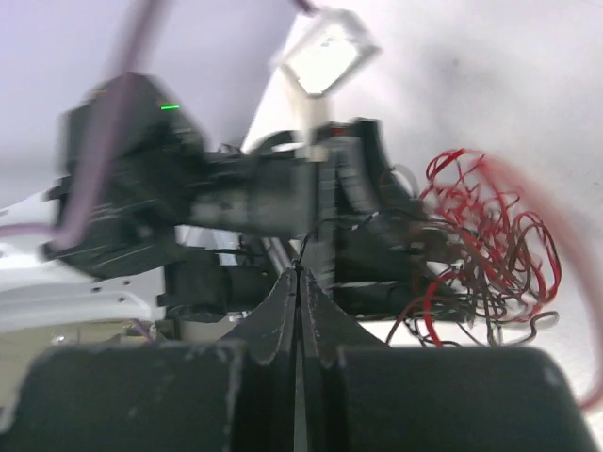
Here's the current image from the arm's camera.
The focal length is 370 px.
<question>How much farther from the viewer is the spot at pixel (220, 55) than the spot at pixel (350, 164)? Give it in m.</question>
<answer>Around 0.397 m</answer>
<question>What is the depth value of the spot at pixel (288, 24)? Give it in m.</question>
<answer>Around 0.590 m</answer>
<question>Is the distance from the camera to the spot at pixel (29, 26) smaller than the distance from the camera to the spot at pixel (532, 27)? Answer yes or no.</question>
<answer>No</answer>
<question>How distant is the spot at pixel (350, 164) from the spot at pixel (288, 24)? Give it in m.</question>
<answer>Around 0.507 m</answer>
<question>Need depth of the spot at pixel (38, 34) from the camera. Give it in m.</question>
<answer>Around 0.472 m</answer>
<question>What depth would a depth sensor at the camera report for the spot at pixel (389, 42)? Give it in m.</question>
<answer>Around 0.365 m</answer>
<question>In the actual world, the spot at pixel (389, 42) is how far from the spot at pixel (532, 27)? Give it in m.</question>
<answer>Around 0.140 m</answer>
